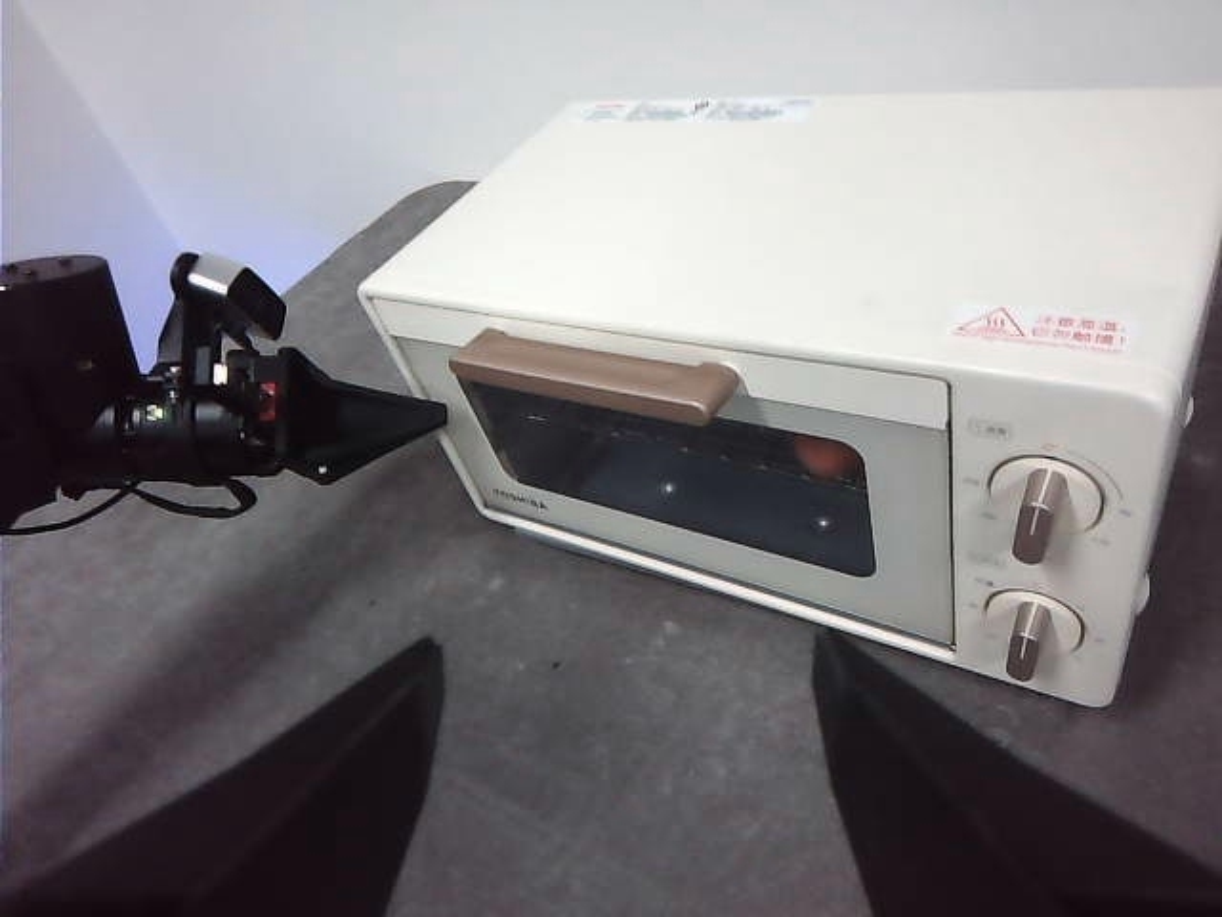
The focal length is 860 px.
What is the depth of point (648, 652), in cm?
47.6
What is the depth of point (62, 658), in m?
0.589
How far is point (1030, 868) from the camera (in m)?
0.068
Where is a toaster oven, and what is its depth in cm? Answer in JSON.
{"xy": [837, 362], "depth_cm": 30.7}
